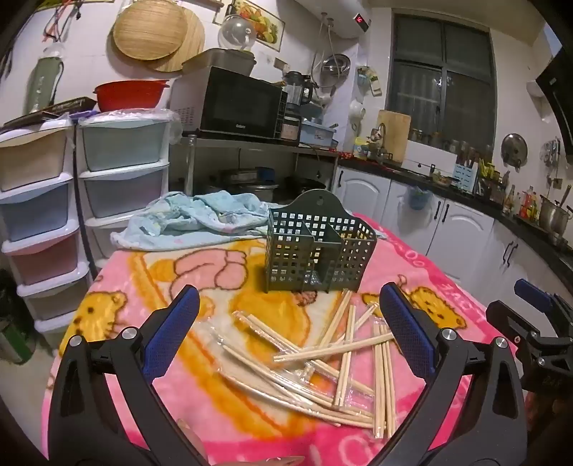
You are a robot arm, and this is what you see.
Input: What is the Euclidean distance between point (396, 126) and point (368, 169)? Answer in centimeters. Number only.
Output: 69
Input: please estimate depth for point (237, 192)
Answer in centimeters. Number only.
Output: 105
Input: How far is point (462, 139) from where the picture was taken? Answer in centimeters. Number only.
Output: 141
